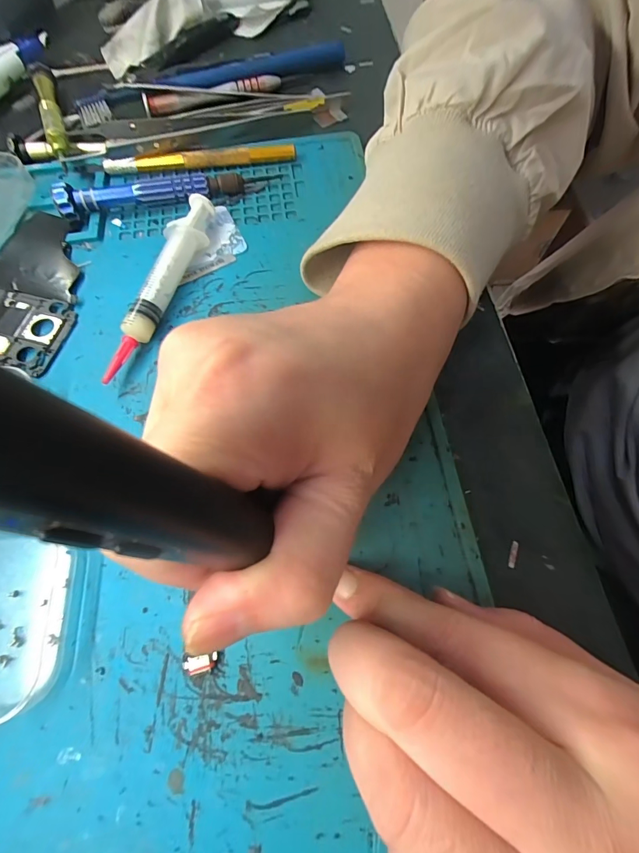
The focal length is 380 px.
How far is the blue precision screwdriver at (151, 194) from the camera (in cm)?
21.9
